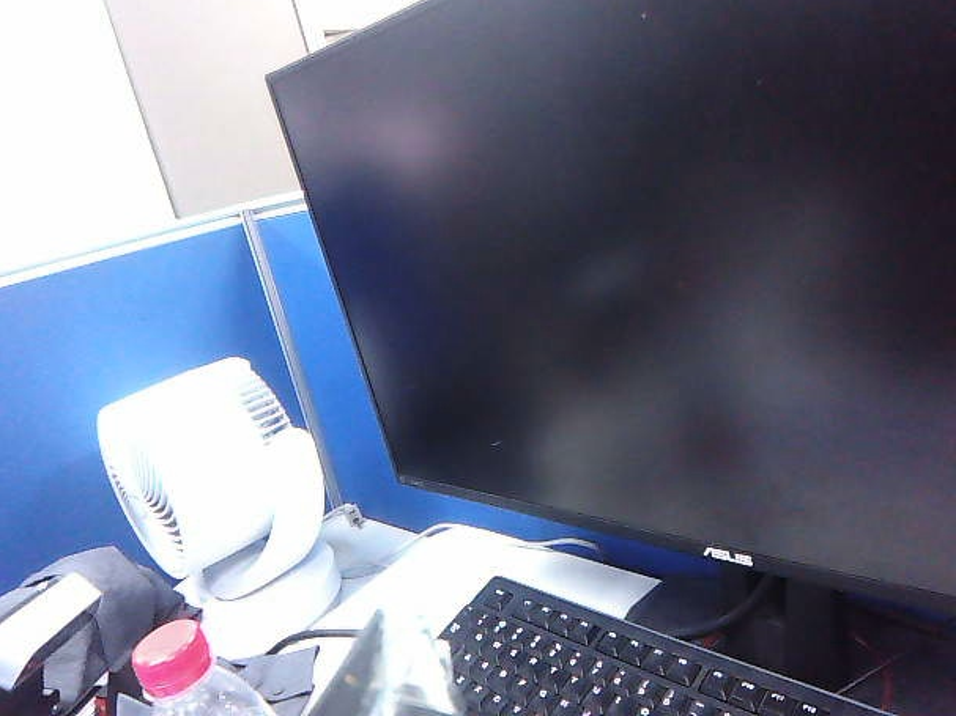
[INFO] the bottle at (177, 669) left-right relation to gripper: left
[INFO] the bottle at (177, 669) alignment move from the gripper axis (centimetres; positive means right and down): -10.7, 18.3
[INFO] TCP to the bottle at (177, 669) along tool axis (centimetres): 11.2
